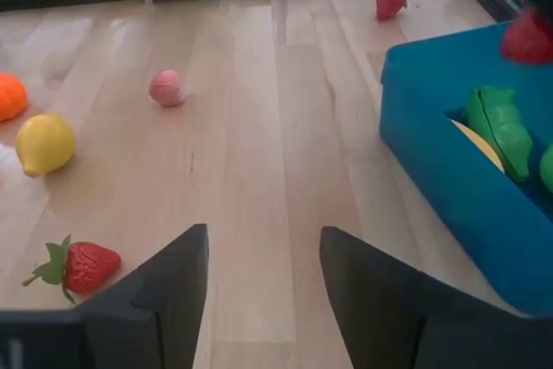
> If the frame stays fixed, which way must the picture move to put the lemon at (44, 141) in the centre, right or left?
right
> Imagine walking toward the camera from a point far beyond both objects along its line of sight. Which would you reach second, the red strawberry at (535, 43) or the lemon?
the red strawberry
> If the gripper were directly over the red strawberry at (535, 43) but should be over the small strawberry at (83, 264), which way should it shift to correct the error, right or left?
left
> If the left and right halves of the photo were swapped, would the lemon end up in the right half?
yes
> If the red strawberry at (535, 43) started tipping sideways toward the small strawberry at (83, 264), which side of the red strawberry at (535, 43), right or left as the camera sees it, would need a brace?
left
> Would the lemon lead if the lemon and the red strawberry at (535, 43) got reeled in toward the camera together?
no
